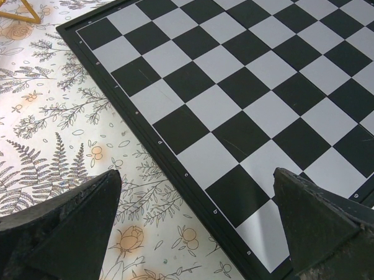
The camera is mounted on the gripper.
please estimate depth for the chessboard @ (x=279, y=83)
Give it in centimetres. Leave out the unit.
24.5
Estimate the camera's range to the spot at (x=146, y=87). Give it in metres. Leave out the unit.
0.247
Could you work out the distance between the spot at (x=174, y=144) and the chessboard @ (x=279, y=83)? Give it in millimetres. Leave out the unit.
115
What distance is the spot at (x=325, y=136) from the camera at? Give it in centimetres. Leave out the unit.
21.9
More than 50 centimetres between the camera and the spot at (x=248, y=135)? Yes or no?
no
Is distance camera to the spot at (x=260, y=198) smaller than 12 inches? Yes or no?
yes
